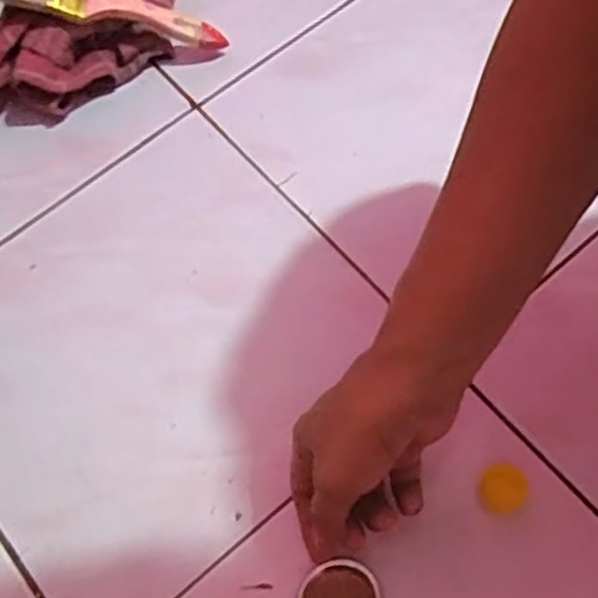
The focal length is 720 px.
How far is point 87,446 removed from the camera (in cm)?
50.2

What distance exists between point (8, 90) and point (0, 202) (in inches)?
3.57

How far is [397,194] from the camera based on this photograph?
0.549m

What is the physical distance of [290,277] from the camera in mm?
530

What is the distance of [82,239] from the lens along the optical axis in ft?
1.846

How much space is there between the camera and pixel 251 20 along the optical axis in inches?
25.19

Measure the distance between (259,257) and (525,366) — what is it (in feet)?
0.682

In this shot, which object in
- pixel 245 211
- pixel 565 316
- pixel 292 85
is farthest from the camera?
pixel 292 85

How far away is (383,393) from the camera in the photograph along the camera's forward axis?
0.360 metres

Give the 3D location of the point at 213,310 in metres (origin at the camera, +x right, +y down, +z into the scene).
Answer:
(-0.062, 0.008, 0.529)

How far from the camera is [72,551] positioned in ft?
1.546

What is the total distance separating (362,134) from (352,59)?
0.082 metres

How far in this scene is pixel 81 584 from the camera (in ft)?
1.514

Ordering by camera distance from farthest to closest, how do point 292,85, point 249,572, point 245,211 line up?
point 292,85 > point 245,211 > point 249,572

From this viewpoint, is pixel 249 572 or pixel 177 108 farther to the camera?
pixel 177 108

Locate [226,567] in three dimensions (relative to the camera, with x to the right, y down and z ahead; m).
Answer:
(-0.045, 0.170, 0.453)

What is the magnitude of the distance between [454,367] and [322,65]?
0.352 metres

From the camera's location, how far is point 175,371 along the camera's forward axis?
1.685ft

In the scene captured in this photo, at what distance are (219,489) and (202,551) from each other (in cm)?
4.0

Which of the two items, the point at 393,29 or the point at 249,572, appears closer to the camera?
the point at 249,572

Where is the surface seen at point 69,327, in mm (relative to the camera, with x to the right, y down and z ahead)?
(-168, 21, 539)

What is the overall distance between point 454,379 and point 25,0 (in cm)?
45.3

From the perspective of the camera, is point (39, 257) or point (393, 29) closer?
point (39, 257)
